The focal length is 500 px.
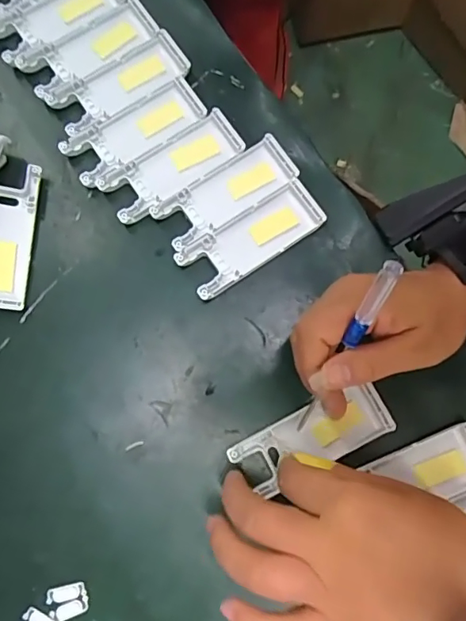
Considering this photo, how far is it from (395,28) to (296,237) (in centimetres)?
115.0

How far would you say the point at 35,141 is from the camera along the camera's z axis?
0.372m

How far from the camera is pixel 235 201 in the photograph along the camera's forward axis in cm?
36.5

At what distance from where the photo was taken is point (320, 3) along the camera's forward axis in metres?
1.034

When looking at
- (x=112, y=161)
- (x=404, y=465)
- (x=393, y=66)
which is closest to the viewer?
(x=404, y=465)

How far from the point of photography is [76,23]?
1.277 feet

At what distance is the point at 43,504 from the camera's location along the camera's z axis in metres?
0.321

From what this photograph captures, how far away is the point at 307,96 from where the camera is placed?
1.194 m

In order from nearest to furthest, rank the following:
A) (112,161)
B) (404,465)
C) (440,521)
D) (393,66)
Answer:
(440,521) < (404,465) < (112,161) < (393,66)

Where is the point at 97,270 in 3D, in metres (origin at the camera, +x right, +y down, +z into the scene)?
(-0.097, -0.028, 0.353)

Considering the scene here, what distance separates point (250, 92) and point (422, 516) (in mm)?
310

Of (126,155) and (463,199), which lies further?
(126,155)

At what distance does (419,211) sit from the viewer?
0.337 m

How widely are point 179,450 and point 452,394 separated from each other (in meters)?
0.188

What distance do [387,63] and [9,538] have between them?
4.204 feet

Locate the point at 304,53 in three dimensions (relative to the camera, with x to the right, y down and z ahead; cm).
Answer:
(17.5, -62.6, 120.9)

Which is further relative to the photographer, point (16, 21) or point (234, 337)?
point (16, 21)

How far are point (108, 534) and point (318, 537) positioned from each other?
14.7cm

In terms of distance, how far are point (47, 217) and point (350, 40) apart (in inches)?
44.55

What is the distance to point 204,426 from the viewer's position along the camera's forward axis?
33.3 centimetres

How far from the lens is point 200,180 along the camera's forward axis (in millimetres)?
364

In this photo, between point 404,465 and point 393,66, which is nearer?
point 404,465

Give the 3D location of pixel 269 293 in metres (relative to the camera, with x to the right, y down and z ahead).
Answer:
(0.025, -0.012, 0.350)
